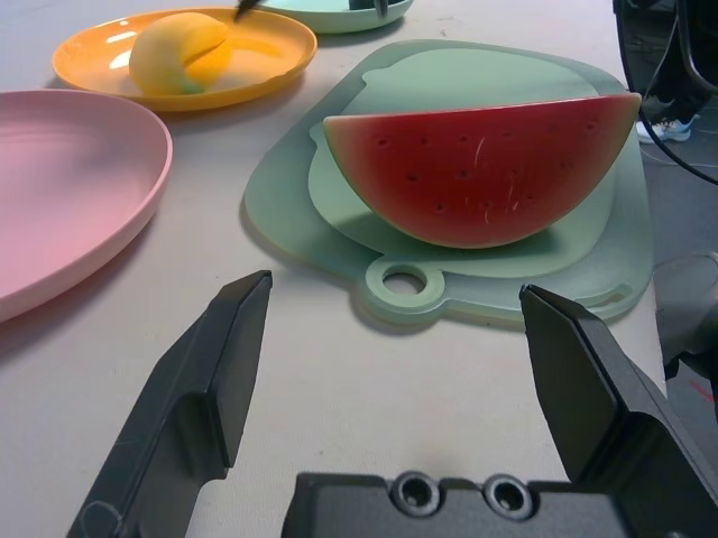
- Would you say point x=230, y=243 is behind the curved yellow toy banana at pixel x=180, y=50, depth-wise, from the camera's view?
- no
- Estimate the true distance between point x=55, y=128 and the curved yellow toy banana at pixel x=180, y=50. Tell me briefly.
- 3.9 inches or so.
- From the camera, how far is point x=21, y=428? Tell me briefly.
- Maybe 6.0 inches.
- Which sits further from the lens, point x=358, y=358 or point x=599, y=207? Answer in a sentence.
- My answer is point x=599, y=207.
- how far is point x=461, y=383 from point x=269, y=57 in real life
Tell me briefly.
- roughly 13.4 inches
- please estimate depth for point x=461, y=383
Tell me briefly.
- Roughly 6.5 inches from the viewpoint.
